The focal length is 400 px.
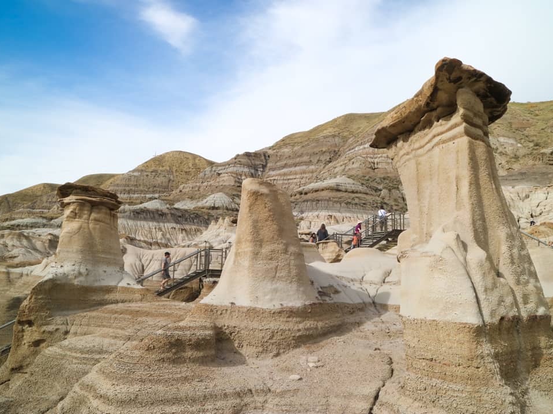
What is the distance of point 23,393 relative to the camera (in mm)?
6770

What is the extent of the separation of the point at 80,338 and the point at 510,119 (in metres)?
57.0

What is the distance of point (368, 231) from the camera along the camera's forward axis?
19.2 m

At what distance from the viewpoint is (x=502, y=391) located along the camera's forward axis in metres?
3.72

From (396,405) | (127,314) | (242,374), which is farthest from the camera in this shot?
(127,314)

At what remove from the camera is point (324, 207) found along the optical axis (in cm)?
3831

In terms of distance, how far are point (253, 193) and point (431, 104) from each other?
128 inches

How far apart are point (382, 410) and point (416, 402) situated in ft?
1.37

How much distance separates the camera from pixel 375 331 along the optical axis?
726cm

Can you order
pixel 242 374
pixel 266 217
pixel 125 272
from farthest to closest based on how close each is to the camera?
pixel 125 272
pixel 266 217
pixel 242 374

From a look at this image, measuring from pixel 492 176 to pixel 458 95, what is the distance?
1153 mm

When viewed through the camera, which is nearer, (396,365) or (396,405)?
(396,405)

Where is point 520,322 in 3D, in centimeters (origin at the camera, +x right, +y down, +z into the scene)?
(271, 129, 432)

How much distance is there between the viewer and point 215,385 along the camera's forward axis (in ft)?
16.3

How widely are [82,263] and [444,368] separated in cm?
939

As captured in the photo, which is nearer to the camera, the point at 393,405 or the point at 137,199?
the point at 393,405

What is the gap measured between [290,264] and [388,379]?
8.31ft

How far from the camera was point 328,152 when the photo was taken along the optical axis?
66764 mm

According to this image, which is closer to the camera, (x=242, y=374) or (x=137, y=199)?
(x=242, y=374)

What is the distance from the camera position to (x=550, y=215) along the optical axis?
2520cm

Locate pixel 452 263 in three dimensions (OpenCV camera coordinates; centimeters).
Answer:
(194, 62, 430)

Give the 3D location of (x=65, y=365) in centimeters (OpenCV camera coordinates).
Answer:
(-376, 284, 722)

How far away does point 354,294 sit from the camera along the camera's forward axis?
8638mm
